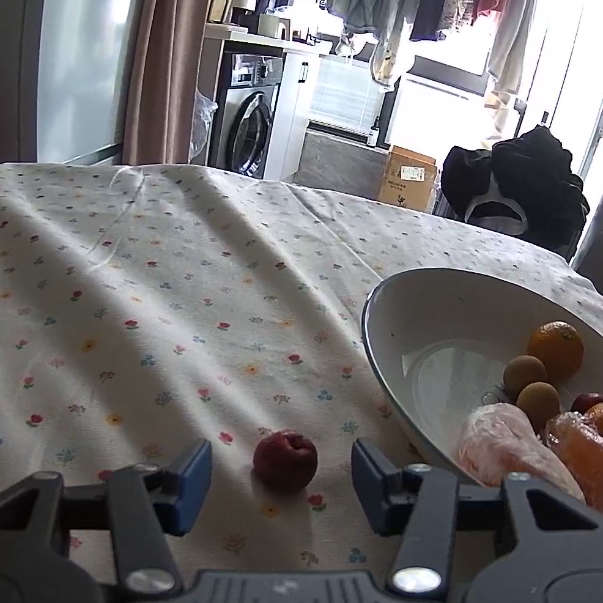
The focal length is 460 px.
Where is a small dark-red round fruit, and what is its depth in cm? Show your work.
Position in the image: (285, 459)
Edge pixels: (252, 460), (317, 464)
Apparent size = sqrt((317 - 252)^2 + (464 - 460)^2) = 65 px
Actual size: about 2.5 cm
Distance from the camera = focal length * actual size / apparent size = 460 * 2.5 / 65 = 17.7 cm
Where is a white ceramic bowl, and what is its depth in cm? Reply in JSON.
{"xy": [413, 323], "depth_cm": 25.9}
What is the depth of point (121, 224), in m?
0.336
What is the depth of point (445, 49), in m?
2.042
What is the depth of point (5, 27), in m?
0.622
